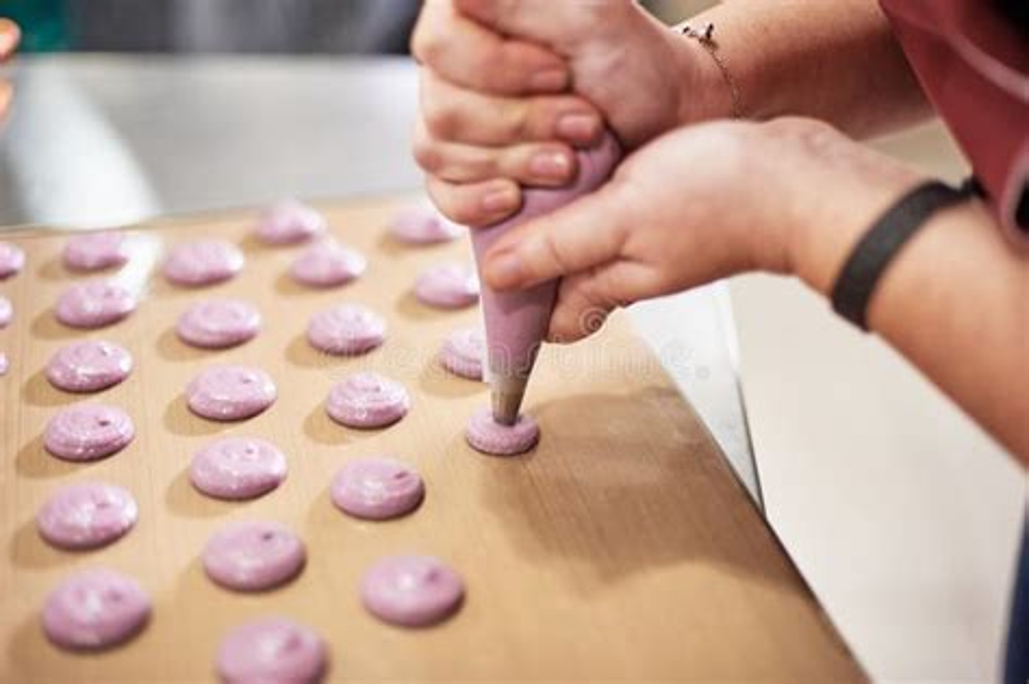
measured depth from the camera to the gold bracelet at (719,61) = 70.7 centimetres.
